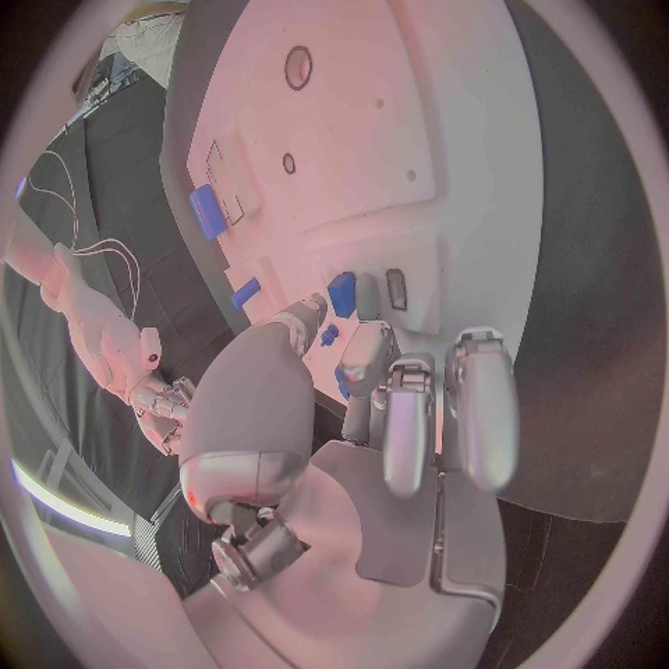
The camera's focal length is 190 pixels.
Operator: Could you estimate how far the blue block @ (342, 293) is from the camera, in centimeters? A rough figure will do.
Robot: 12 centimeters
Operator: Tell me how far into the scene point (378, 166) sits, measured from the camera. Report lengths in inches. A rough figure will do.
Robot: 3 inches
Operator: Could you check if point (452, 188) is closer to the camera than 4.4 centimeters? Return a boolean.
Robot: false
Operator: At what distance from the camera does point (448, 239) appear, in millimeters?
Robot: 80 millimeters
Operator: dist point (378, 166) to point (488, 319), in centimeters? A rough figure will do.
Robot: 9 centimeters
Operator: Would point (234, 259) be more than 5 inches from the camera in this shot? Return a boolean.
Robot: true
